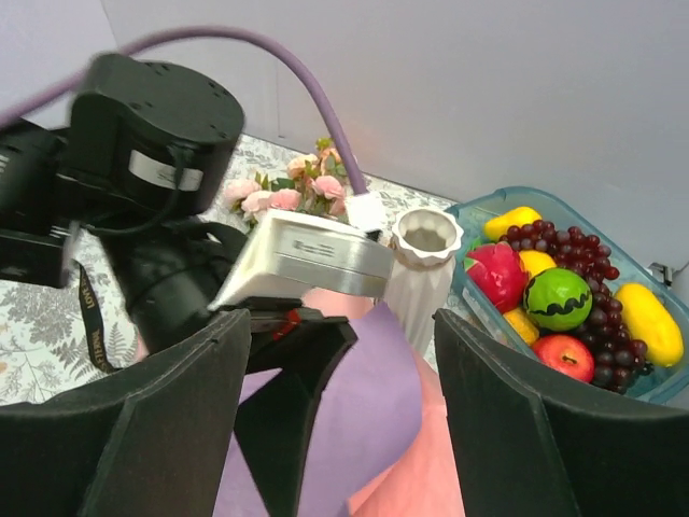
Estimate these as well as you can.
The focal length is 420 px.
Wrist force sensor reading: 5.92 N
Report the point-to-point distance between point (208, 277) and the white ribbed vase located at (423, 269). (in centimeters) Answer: 25
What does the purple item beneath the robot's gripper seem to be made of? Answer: Fabric
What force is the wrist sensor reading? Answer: The wrist force sensor reads 5.92 N.
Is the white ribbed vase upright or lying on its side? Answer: Upright
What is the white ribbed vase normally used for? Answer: Holding flowers
